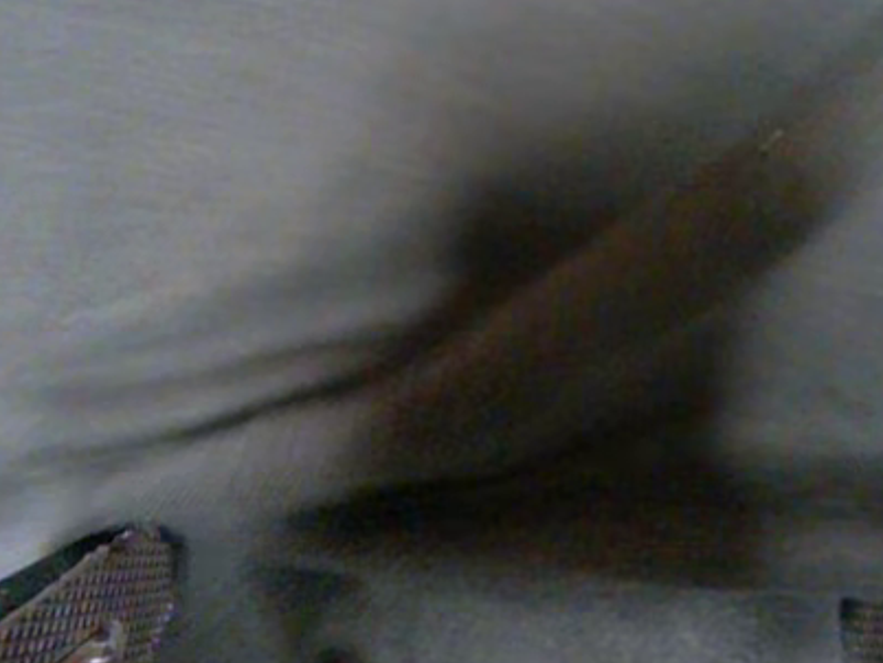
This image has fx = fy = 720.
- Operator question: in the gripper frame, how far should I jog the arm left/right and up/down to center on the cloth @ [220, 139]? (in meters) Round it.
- Move 0.04 m left and 0.05 m up.
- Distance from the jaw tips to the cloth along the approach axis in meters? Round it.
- Looks like 0.03 m.
